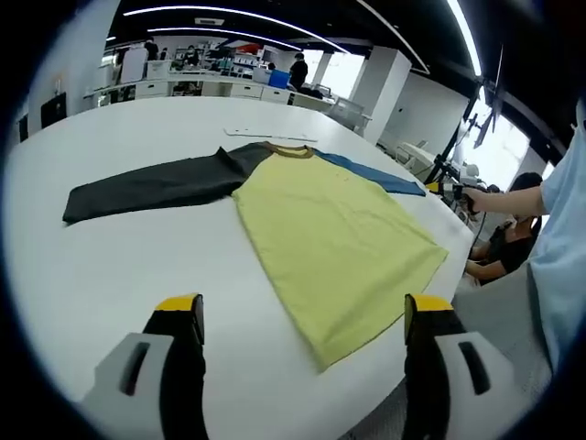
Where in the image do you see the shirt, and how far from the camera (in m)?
(339, 243), 0.264 m

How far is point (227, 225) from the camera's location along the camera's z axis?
228mm

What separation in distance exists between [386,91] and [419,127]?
134.7cm

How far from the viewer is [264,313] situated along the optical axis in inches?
6.32

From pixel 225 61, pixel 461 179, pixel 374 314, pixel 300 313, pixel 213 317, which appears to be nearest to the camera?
pixel 213 317

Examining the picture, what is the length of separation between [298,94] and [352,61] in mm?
3782

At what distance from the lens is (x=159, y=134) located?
0.349m

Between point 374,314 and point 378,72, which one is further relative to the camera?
point 378,72

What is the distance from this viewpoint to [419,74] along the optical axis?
3426 mm

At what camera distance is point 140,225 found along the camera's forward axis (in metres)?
0.173

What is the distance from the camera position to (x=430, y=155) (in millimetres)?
2489

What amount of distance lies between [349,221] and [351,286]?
125 mm

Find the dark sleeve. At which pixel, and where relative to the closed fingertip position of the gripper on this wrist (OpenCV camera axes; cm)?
(146, 188), offset (-22.7, -9.0, 9.2)

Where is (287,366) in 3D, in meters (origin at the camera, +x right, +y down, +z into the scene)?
(-0.012, 0.129, 0.128)

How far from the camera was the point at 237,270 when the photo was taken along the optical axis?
7.33 inches

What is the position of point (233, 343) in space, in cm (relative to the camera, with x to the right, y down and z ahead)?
(-5.8, 10.8, 12.9)

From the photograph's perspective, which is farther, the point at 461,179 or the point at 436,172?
the point at 436,172

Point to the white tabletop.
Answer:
[110, 275]

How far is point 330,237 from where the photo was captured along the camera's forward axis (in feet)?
0.875

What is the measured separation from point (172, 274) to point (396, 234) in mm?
353
